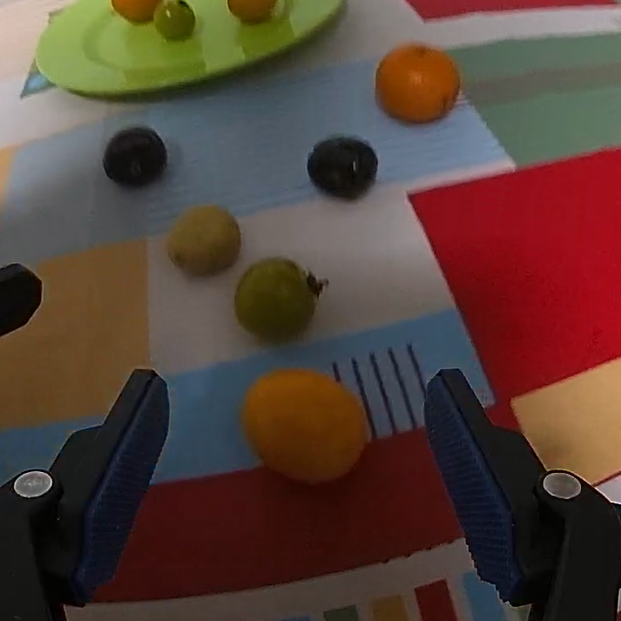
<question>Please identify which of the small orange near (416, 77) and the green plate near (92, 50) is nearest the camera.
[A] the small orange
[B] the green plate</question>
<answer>[A]</answer>
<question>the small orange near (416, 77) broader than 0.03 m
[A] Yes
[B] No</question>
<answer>[A]</answer>
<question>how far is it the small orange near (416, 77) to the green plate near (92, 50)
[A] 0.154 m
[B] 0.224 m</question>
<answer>[B]</answer>
